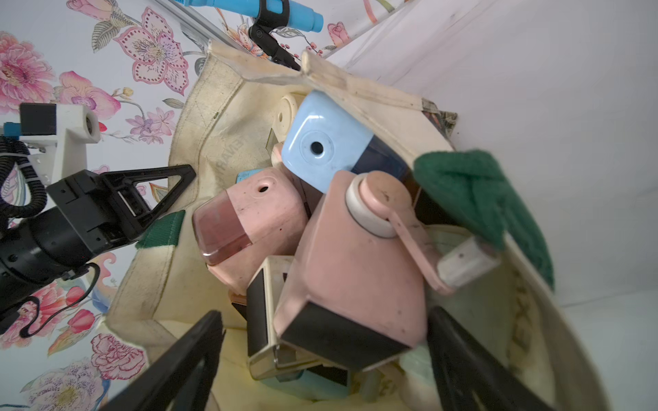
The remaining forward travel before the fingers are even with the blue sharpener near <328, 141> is 79 mm.
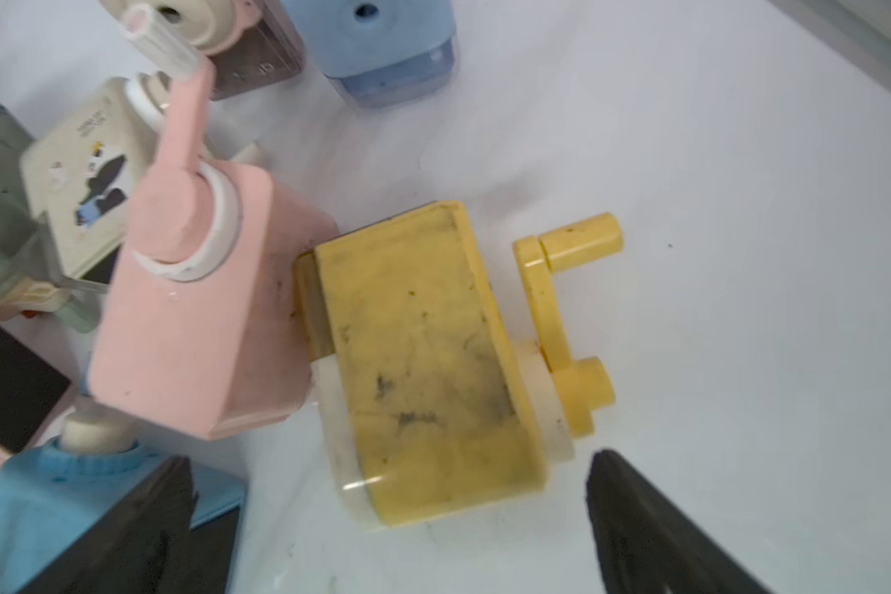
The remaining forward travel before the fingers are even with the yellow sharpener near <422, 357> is 29 mm.
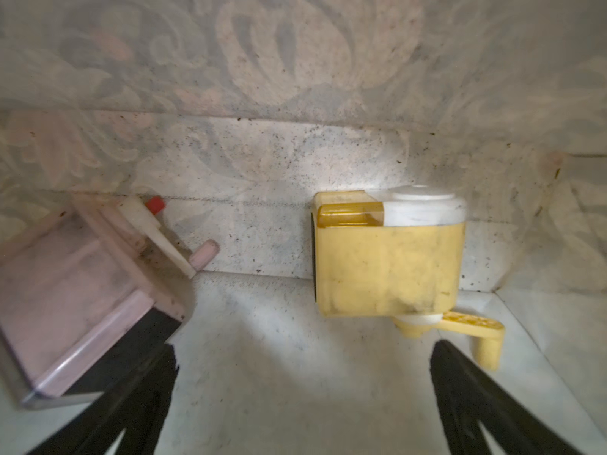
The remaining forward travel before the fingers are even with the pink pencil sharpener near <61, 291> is 26 mm.
